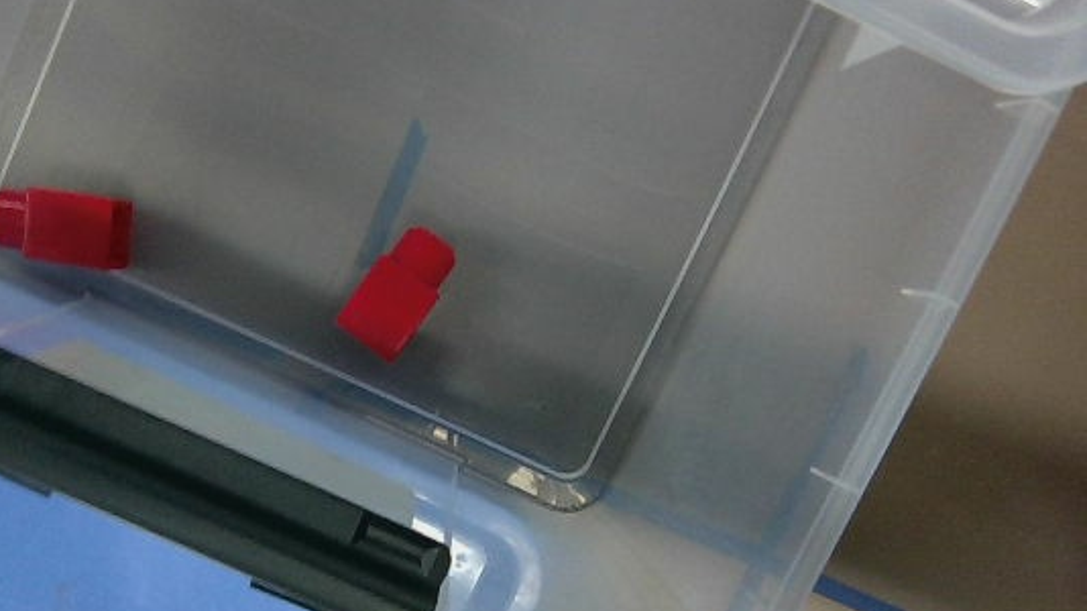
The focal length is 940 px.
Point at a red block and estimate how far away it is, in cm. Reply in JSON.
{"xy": [53, 227], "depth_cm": 40.4}
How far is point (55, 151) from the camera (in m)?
0.435
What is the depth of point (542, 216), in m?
0.444
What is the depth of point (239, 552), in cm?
28.6
